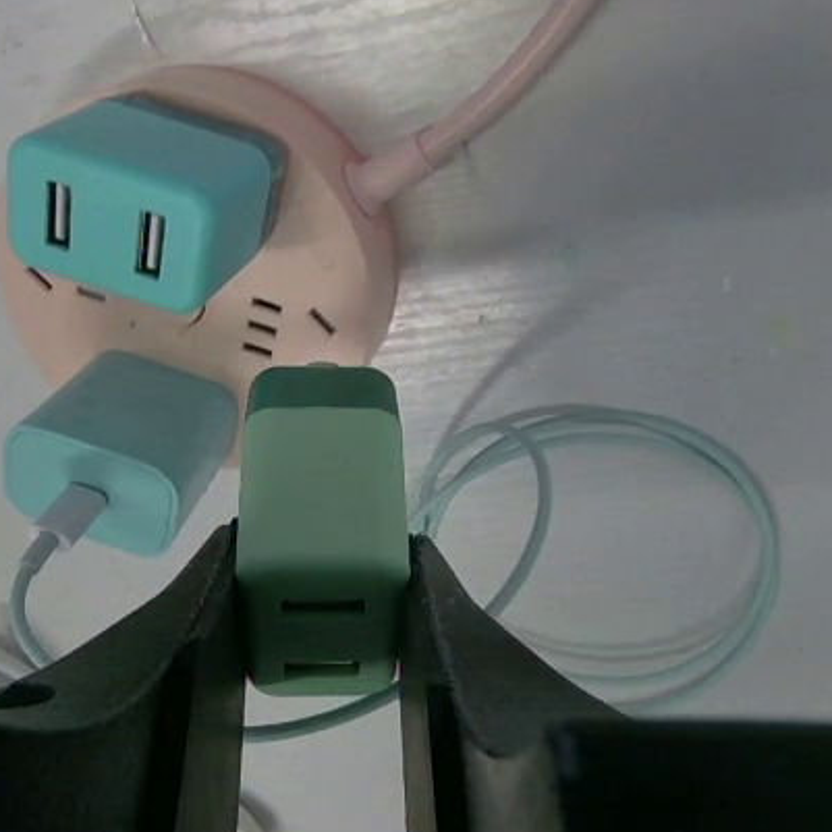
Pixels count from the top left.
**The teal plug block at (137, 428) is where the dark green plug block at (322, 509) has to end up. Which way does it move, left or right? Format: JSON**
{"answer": "left"}

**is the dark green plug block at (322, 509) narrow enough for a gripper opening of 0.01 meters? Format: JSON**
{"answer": false}

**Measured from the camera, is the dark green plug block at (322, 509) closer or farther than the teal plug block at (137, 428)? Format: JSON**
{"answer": "closer"}

